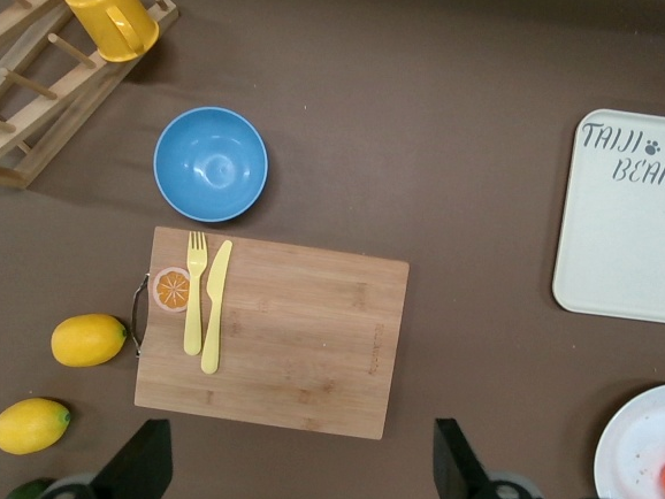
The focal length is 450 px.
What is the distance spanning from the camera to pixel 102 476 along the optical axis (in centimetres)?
11.4

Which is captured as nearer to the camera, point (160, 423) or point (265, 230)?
point (160, 423)

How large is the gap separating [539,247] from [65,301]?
0.63m

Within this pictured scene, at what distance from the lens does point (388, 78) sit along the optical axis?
1.906ft

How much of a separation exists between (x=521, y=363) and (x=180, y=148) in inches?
20.67

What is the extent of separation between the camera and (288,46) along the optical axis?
578 mm

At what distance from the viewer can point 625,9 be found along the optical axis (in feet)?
1.91

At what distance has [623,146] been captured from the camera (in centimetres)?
58.5

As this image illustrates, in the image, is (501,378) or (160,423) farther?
(501,378)

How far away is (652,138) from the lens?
0.58 metres

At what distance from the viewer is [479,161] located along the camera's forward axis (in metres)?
0.59

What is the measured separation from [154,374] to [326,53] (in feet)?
1.55

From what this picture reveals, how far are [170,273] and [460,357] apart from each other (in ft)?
1.30

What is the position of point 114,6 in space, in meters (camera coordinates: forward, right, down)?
(0.468, -0.228, -0.254)

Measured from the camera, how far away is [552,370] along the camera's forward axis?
59.5 cm

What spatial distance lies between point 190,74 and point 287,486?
0.56m

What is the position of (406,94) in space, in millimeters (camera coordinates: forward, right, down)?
(582, 96, -201)

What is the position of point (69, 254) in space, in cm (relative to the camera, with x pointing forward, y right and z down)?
(58.2, -34.6, 0.7)

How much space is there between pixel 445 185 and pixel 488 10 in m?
0.23

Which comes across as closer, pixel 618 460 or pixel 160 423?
pixel 160 423

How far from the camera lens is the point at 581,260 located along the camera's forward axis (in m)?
0.59
